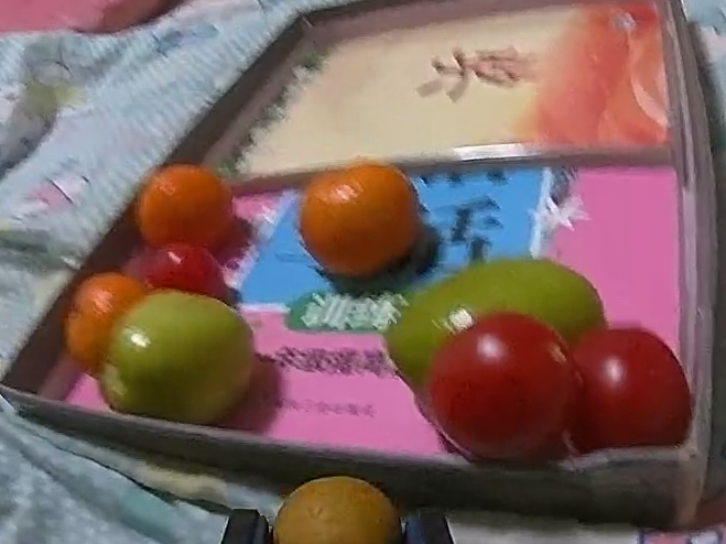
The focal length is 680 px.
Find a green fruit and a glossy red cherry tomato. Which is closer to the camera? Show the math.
Green fruit: pixel (180, 356), depth ≈ 18.7 cm
Glossy red cherry tomato: pixel (173, 267), depth ≈ 23.8 cm
Depths: 18.7 < 23.8
Closer to the camera: green fruit
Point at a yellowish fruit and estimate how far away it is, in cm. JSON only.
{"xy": [338, 540], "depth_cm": 11.0}
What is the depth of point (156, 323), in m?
0.19
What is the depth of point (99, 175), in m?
0.37
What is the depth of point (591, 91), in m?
0.25
